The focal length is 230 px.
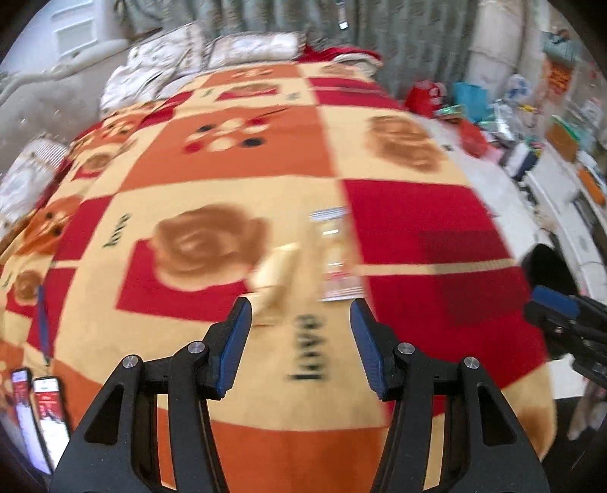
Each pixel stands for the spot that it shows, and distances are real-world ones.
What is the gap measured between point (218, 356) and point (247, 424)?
0.104 metres

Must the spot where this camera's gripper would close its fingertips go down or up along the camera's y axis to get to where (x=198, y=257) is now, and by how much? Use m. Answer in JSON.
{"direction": "up", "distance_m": 0.026}

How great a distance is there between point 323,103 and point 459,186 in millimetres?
323

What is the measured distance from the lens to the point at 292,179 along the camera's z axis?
0.275m

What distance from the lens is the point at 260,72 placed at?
0.644 metres

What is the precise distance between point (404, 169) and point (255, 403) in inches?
12.78

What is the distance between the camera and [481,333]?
0.161 meters

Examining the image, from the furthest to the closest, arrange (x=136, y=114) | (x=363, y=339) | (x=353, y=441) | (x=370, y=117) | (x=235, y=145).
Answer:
(x=136, y=114), (x=370, y=117), (x=235, y=145), (x=353, y=441), (x=363, y=339)

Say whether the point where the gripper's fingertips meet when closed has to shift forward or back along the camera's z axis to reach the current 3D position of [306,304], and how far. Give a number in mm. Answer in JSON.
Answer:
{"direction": "forward", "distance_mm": 54}

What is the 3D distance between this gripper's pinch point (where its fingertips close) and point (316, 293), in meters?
0.062

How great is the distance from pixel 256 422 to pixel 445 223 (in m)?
0.276

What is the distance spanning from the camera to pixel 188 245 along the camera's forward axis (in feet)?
0.720

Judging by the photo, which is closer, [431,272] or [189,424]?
[189,424]

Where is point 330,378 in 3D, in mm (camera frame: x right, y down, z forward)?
(22, 95, 150)

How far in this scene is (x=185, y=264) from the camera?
0.680ft

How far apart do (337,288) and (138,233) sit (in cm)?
23.2

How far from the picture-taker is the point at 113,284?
192mm

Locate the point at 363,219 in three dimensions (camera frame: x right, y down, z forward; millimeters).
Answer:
(66, -31, 238)

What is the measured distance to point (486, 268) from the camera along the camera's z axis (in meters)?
0.202

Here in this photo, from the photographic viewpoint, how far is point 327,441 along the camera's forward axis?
121 mm

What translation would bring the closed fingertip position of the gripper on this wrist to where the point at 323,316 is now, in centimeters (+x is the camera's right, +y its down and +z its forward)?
(1.8, 1.9, 4.8)

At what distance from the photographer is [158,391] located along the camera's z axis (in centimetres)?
6.1

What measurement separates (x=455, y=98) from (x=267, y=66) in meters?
1.850

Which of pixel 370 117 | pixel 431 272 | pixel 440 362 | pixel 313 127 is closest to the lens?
pixel 440 362

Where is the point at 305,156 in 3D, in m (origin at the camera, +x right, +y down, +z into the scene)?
(0.007, -0.125, 0.304)

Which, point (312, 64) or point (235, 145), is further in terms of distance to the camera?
point (312, 64)

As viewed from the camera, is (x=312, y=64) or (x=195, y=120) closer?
(x=195, y=120)
